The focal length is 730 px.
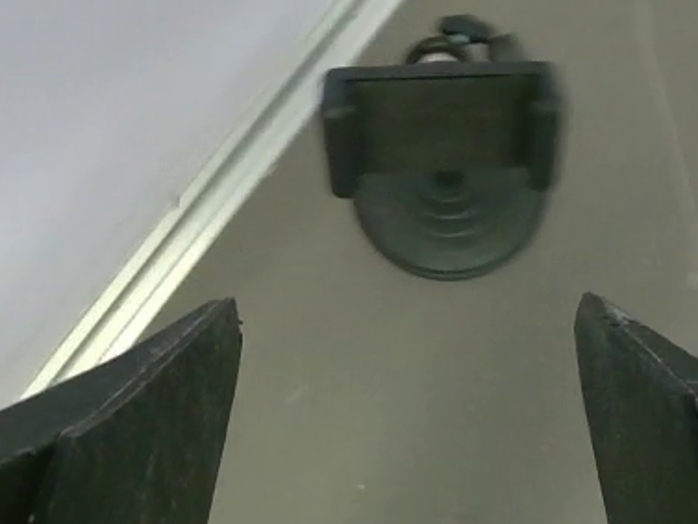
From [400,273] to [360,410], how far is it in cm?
7.8

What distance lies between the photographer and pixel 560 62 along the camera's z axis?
1.373 ft

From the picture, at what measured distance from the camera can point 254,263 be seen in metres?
0.42

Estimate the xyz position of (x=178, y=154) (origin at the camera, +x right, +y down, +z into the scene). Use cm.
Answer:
(-9.9, -6.3, 42.6)

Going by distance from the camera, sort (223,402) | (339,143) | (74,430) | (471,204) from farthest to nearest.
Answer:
(471,204) → (339,143) → (223,402) → (74,430)

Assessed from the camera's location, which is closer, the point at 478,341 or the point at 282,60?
the point at 478,341

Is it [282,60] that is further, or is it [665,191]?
[282,60]

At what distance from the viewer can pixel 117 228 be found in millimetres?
424

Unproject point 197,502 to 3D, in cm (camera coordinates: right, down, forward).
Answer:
(-2.5, 4.0, 12.5)

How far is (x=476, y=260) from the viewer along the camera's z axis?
0.39 metres

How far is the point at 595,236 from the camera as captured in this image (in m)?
0.40

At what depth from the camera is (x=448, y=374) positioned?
0.39 m

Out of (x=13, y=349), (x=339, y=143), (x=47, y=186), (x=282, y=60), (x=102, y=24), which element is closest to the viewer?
(x=339, y=143)

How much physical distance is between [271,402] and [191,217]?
0.12 meters

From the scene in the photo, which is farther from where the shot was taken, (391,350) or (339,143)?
(391,350)

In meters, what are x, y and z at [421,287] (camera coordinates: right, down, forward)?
(0.041, 0.014, 0.404)

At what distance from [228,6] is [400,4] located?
118mm

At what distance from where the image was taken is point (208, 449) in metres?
0.13

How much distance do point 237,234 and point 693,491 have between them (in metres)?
0.36

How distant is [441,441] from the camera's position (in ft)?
1.27

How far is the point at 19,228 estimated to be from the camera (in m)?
0.36

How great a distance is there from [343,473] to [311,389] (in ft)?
0.15

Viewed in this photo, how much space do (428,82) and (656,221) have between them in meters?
0.23
